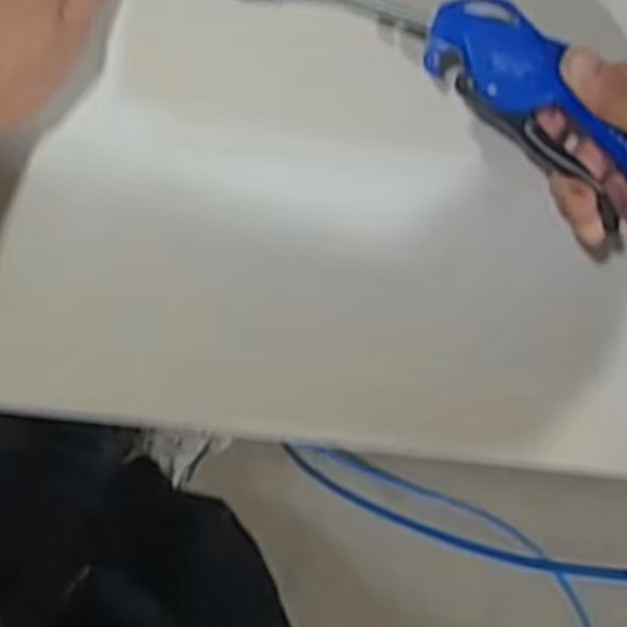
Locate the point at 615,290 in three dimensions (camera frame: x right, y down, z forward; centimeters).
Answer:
(16.5, -1.5, 56.9)

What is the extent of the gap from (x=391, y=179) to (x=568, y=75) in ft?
0.386

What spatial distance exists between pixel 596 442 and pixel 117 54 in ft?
1.121

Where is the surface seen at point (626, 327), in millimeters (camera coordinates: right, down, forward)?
(170, 5, 571)

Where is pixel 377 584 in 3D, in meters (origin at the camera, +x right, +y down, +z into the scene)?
(0.088, 0.391, 1.513)

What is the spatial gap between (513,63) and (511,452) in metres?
0.224

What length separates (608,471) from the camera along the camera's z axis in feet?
1.905

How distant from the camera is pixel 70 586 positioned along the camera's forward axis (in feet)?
2.152

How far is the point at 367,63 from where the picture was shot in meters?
0.529

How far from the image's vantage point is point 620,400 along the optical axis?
0.579m

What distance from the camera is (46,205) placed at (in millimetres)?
518

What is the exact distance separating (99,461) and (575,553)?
914mm

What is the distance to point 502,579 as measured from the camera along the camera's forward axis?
1537mm

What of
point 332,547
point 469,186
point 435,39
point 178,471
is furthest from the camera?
point 332,547

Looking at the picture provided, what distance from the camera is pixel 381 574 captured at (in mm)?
1517

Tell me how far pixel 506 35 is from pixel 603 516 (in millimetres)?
1131

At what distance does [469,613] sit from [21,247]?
119.5 cm

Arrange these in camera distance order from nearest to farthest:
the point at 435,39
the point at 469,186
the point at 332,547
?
the point at 435,39, the point at 469,186, the point at 332,547

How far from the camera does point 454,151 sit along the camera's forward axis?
0.545 m

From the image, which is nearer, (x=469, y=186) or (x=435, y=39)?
(x=435, y=39)

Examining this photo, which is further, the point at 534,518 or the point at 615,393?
the point at 534,518

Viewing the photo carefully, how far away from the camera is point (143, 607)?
0.685 m
